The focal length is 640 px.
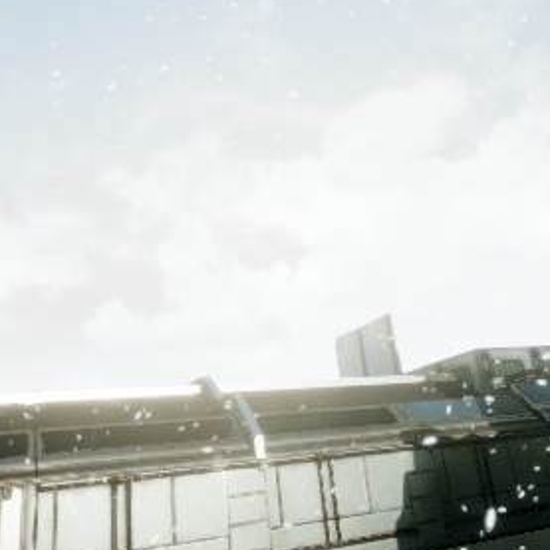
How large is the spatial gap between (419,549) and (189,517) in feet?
14.5

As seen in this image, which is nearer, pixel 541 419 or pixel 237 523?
pixel 237 523

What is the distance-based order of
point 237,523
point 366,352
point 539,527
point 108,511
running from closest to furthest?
point 108,511
point 237,523
point 539,527
point 366,352

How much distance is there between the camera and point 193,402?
45.7 ft

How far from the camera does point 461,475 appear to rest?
42.3 feet

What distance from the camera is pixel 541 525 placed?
13.3 m

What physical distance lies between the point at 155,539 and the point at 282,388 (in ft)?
18.5

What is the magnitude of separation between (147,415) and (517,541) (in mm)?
7729

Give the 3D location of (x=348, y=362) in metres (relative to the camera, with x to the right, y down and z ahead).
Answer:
(2.65, 3.11, 22.65)

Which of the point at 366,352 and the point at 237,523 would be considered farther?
the point at 366,352

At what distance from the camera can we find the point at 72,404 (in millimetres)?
13107

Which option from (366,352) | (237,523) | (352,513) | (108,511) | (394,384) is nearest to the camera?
(108,511)

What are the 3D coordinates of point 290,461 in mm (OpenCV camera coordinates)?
(318, 3298, 11562)

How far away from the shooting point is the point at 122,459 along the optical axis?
431 inches

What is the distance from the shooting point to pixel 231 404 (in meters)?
12.9

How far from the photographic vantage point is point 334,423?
60.4 ft

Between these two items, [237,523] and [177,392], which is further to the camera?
[177,392]

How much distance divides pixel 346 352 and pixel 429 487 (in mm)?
10355

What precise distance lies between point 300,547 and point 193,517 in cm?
195

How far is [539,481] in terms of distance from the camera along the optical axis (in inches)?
536

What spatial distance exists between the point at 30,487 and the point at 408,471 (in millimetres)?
6682

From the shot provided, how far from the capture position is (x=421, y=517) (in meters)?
12.3

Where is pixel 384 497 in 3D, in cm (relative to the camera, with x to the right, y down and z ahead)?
(205, 411, 1207)
